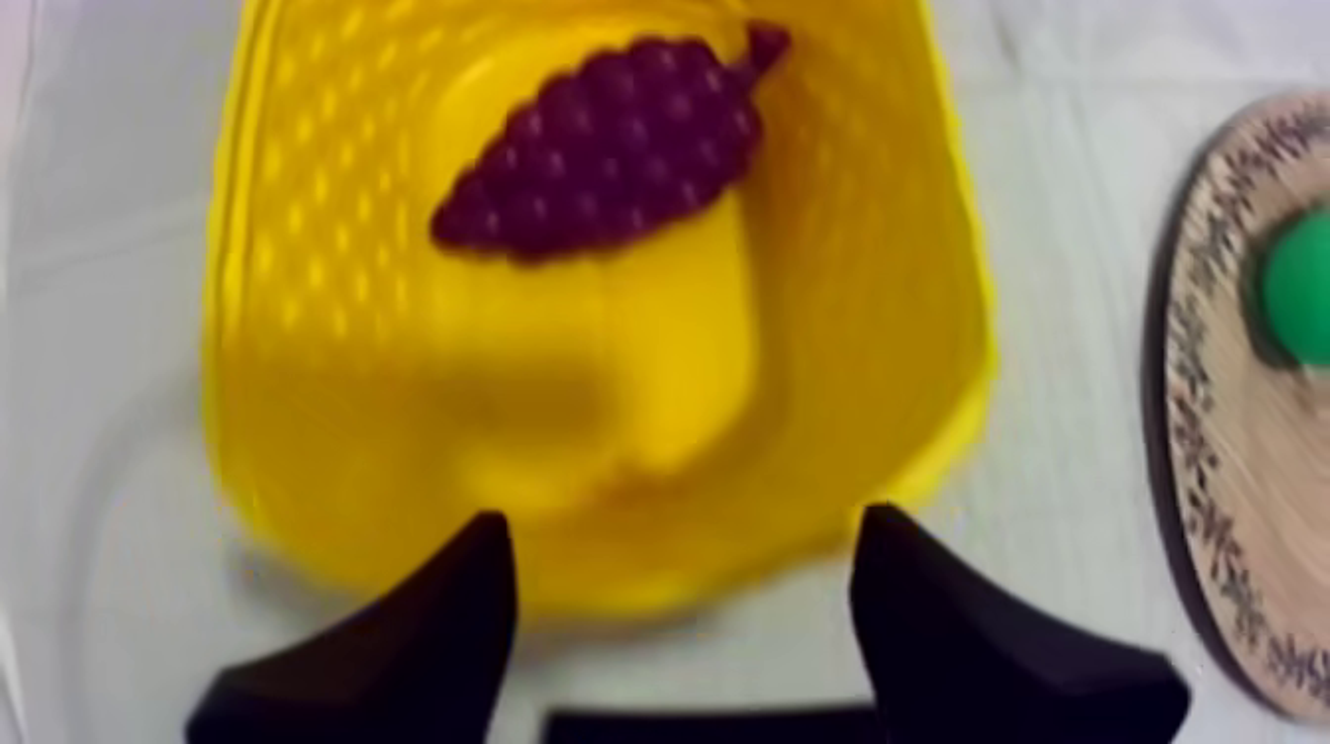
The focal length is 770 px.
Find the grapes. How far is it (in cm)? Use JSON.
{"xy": [606, 147], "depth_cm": 22.9}
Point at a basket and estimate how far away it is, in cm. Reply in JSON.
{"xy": [901, 297], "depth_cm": 19.3}
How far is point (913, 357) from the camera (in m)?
0.19
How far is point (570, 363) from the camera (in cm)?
27.6
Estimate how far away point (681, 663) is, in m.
0.26
